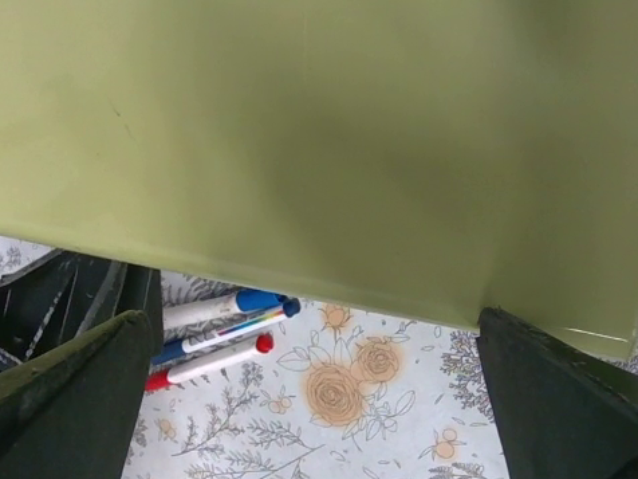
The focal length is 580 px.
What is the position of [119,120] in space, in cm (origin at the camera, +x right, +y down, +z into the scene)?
(-6.2, -3.7, 18.2)

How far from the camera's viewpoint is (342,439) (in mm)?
384

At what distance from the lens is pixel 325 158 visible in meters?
0.148

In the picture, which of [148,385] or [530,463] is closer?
[530,463]

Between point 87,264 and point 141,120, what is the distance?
0.348 ft

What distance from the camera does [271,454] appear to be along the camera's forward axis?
0.410 metres

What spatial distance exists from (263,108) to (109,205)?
7.5cm

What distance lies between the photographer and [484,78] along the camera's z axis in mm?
126

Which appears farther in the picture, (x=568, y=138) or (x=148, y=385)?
(x=148, y=385)

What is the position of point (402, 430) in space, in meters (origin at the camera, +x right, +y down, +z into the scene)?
(0.053, 0.120, 0.364)

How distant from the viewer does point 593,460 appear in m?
0.088

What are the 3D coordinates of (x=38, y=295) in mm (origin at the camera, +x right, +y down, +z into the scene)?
(-131, 26, 269)

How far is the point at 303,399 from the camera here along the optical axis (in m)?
0.392

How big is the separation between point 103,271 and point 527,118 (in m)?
0.195

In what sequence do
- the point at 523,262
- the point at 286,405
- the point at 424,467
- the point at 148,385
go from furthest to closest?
the point at 148,385 > the point at 286,405 > the point at 424,467 > the point at 523,262

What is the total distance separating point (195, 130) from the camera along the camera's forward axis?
6.54 inches

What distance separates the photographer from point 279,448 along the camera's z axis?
0.406 meters

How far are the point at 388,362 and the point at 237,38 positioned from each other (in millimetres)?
255

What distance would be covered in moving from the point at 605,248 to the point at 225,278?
4.22 inches

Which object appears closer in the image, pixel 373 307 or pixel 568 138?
pixel 568 138

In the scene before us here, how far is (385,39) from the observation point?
0.434 ft

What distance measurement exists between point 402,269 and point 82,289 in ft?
0.555

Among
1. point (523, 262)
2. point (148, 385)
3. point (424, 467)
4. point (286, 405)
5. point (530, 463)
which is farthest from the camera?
point (148, 385)
